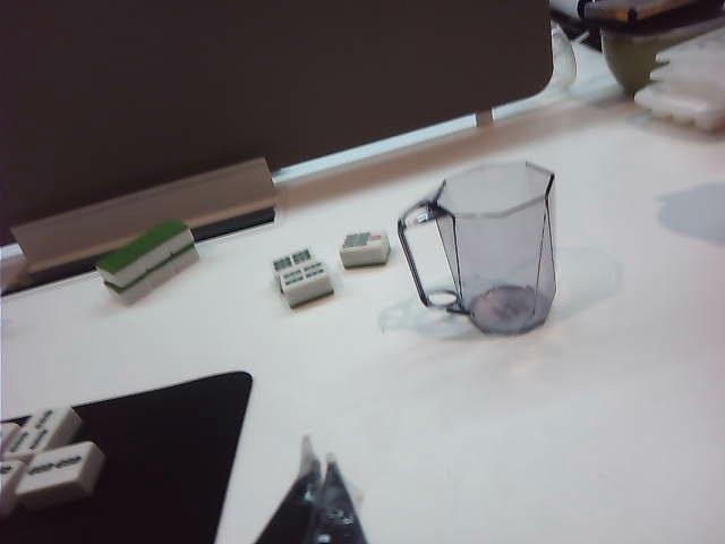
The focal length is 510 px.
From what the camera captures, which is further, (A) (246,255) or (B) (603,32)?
(B) (603,32)

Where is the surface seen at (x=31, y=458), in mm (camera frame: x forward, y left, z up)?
(367, 240, -134)

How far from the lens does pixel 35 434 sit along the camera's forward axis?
38.5cm

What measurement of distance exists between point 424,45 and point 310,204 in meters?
0.257

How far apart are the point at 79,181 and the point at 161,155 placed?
0.394ft

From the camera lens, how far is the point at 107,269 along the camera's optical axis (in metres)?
0.552

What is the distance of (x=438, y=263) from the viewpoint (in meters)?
0.477

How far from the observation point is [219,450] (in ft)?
1.149

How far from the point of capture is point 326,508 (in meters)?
0.082

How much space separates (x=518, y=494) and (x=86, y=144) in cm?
68.1

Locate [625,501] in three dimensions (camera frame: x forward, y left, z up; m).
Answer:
(0.253, -0.126, -0.113)

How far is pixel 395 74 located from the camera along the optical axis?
0.697 meters

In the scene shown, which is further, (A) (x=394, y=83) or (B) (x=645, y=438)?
(A) (x=394, y=83)

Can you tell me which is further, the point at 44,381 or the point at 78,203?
the point at 78,203

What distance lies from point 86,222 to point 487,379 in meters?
0.640

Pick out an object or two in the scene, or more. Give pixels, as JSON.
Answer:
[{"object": "clear cup", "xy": [497, 244]}]

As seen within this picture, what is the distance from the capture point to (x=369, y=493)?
29.4 centimetres

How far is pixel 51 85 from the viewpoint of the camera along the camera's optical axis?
0.644 m
